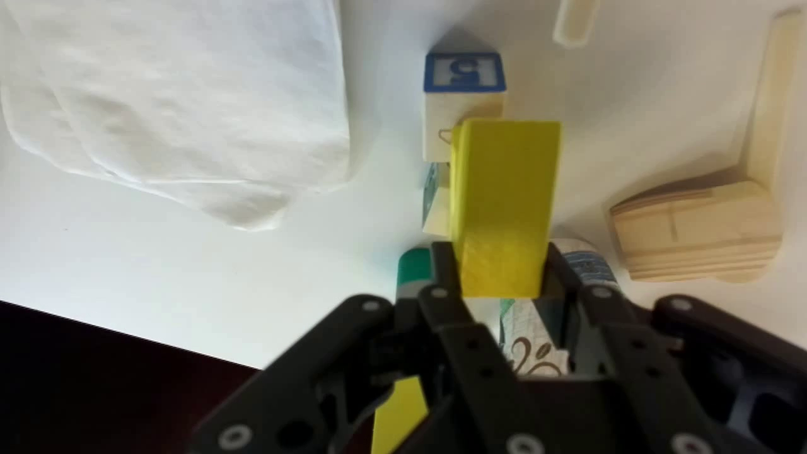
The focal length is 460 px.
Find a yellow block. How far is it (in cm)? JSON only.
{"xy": [505, 152], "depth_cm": 14.2}
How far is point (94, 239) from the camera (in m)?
0.270
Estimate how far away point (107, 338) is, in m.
0.790
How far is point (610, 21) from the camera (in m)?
0.169
